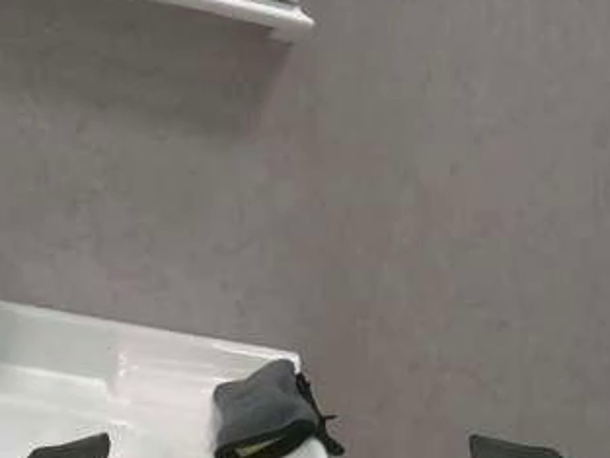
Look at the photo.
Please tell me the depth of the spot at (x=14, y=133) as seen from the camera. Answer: about 841mm
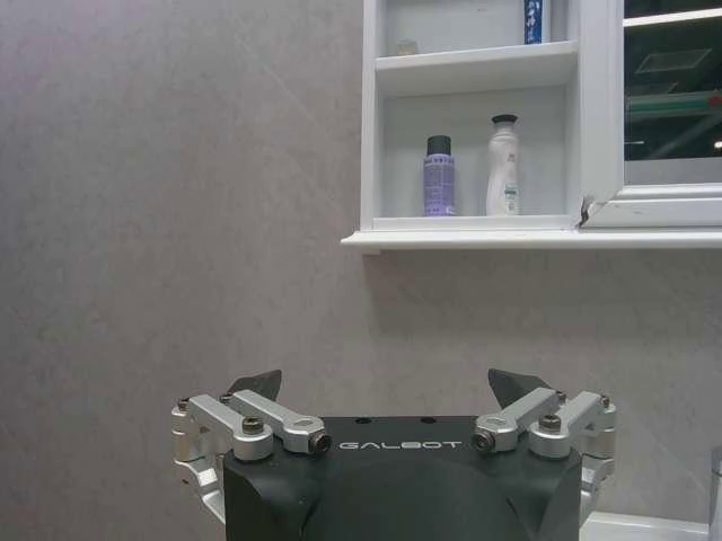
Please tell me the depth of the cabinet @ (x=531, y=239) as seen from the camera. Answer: about 529mm
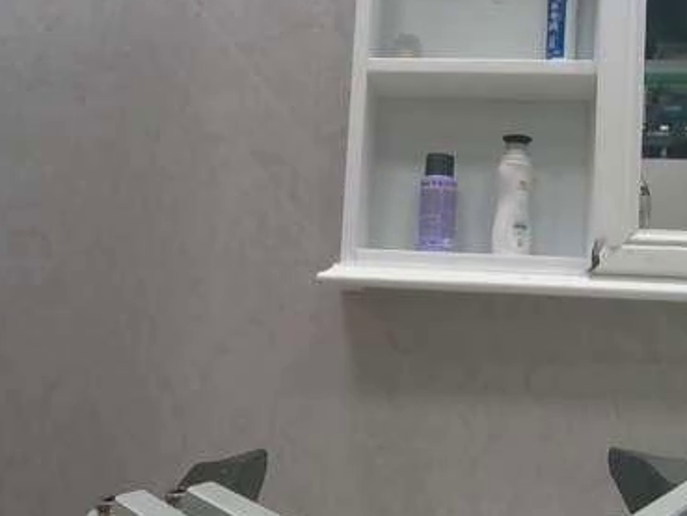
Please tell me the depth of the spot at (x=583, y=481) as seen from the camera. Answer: about 833mm
